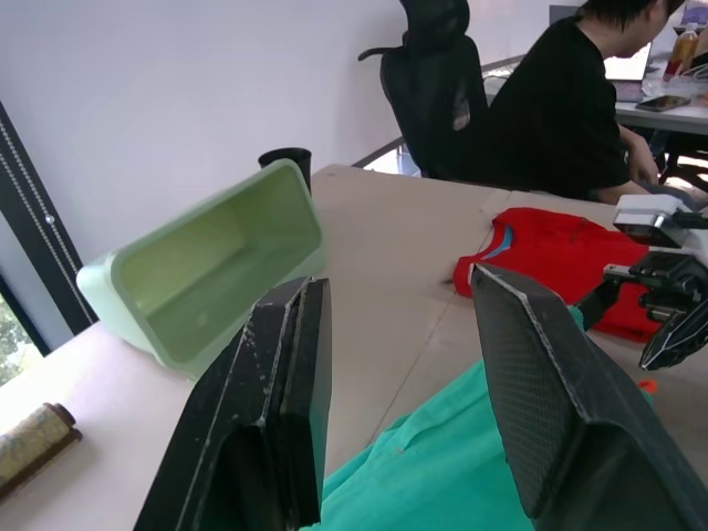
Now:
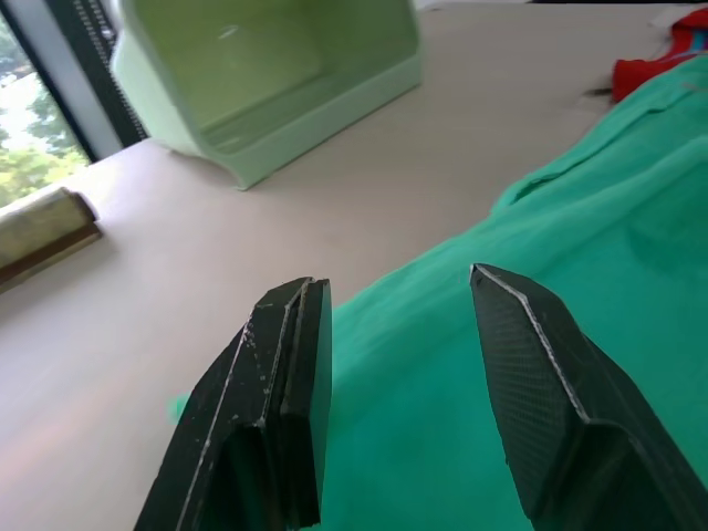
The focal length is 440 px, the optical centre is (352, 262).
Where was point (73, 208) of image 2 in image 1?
[60, 422]
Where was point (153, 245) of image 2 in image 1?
[131, 445]
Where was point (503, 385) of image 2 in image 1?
on the gripper
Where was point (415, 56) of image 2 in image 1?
[319, 249]
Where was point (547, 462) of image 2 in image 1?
on the gripper
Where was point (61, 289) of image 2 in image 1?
[56, 500]
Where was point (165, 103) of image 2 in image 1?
[132, 325]
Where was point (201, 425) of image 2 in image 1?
on the gripper
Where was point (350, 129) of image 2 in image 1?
hidden
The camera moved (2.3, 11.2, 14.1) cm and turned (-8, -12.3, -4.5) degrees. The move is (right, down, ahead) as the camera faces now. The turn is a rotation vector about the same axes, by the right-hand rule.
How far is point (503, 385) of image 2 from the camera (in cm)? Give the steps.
In image 1: it moves with the camera, so can't triangulate
Estimated depth ≈ 8.1 cm
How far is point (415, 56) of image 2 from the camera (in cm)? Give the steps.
In image 1: (319, 249)
Lens distortion: small
Corrected for the turn = (319, 249) rotated by (8, 12.3, 4.5) degrees = (418, 188)
Shift in y = 188 - 56 = 132 px
Pixels from centre = 188 - 262 = -74 px
Depth = (focal length * move down - pixels from centre * move ahead) / shift = (440 * 11.2 - (-74) * 14.1) / 132 = (4928 - (-1043.4)) / 132 = 5971.4 / 132 = 45.2 cm
